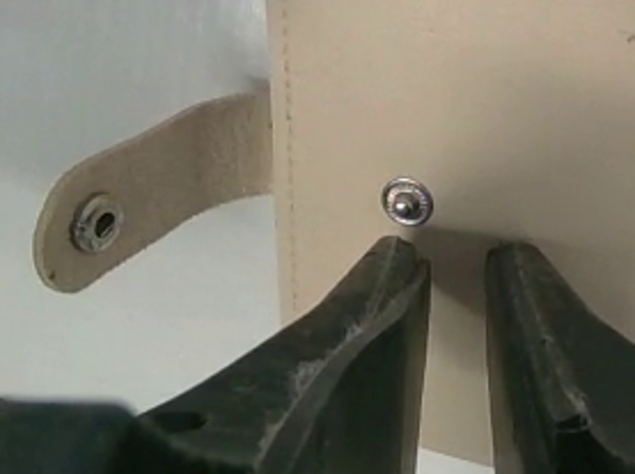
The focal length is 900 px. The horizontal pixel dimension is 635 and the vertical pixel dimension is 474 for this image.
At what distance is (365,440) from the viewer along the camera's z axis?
82 mm

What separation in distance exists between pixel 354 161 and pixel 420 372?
0.118ft

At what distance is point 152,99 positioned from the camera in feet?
0.617

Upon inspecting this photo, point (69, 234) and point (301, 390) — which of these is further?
point (69, 234)

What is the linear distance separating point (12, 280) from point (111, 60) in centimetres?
7.2

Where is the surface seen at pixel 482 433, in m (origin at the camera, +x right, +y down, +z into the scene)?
(0.031, 0.037, 0.170)

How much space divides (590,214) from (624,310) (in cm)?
1.8

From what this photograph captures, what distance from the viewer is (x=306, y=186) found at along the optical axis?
0.516ft

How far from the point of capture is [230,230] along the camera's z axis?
7.65 inches

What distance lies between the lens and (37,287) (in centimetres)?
23.1

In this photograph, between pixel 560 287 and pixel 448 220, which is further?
pixel 448 220

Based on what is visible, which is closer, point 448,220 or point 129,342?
point 448,220

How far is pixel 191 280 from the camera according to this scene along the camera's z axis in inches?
8.11

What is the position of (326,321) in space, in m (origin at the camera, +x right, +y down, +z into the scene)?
(0.001, 0.010, 0.107)

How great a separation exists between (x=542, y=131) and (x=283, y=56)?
0.044 m

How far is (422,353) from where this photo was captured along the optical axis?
14.6 centimetres

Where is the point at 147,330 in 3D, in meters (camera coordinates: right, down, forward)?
(-0.038, 0.021, 0.220)

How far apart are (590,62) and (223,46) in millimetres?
76

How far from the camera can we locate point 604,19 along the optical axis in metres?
0.121

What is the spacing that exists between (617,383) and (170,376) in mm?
153

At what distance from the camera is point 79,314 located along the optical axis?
0.228m

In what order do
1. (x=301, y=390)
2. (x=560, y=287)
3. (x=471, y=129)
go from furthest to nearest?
(x=471, y=129) → (x=560, y=287) → (x=301, y=390)

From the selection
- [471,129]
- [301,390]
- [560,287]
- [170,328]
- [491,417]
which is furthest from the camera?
[170,328]
